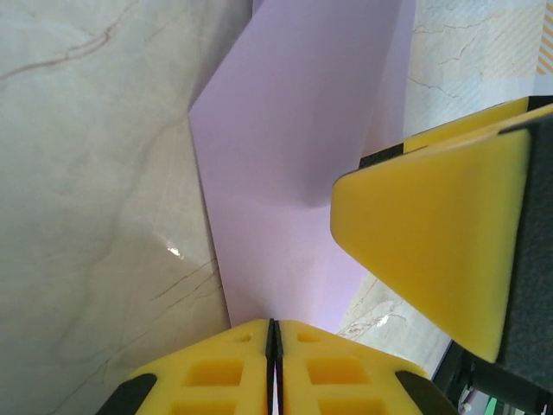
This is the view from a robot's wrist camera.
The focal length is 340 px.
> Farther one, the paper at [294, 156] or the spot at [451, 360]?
the spot at [451, 360]
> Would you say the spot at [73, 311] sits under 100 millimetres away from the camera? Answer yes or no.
yes
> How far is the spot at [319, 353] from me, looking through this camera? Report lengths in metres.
around 0.070 metres
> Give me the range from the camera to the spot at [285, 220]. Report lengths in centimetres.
around 10.0 centimetres
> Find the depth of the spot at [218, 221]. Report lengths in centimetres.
around 8.2 centimetres
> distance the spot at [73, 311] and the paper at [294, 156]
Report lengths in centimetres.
around 6.6 centimetres
